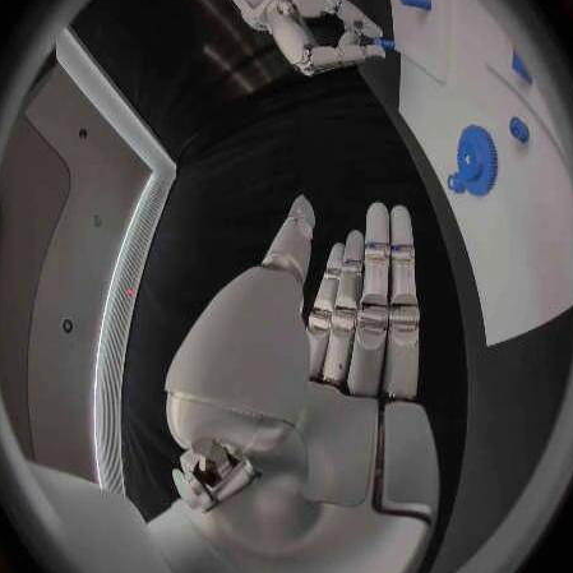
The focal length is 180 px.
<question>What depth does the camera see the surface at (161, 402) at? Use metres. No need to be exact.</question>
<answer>0.75 m</answer>
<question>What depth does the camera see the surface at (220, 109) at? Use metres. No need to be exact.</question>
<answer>1.05 m</answer>
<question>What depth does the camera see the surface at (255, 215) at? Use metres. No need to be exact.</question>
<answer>0.83 m</answer>
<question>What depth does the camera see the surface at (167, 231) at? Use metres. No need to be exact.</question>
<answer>1.14 m</answer>
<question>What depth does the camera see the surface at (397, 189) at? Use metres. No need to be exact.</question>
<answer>0.59 m</answer>
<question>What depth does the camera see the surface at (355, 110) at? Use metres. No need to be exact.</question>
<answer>0.79 m</answer>
